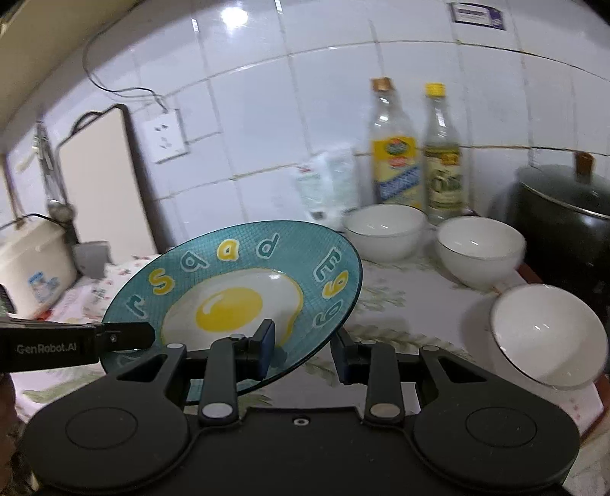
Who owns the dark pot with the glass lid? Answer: Can't tell from the photo
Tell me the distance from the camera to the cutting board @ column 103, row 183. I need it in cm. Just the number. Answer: 50.3
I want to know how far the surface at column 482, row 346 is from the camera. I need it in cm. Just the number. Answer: 22.8
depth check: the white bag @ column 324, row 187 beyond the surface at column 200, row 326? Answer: Yes.
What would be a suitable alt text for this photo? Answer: A black gripper in front of a teal plate with a fried egg design on a kitchen counter with white bowls and bottles.
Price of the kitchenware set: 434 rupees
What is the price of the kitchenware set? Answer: The kitchenware set costs 434 rupees.
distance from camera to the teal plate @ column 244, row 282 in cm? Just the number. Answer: 21.8
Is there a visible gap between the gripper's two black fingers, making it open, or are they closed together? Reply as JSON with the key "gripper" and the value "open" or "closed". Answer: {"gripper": "open"}
